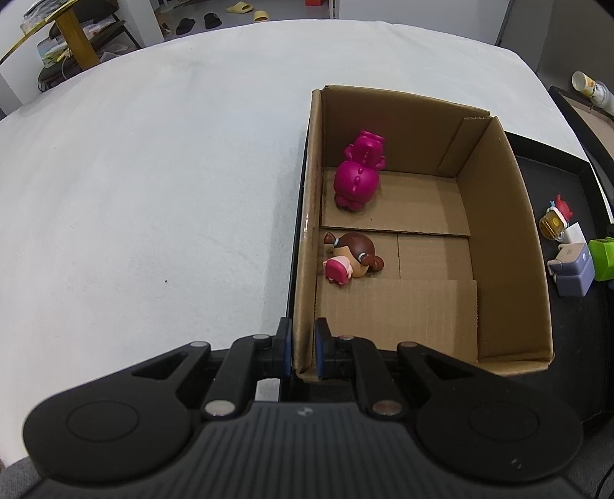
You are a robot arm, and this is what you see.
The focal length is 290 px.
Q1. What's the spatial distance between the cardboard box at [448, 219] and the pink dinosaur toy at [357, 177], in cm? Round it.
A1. about 9 cm

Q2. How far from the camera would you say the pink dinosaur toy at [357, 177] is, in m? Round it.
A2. about 0.20 m

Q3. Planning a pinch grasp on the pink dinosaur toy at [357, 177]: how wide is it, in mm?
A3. about 31 mm

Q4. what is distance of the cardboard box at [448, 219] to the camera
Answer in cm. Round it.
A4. about 23 cm

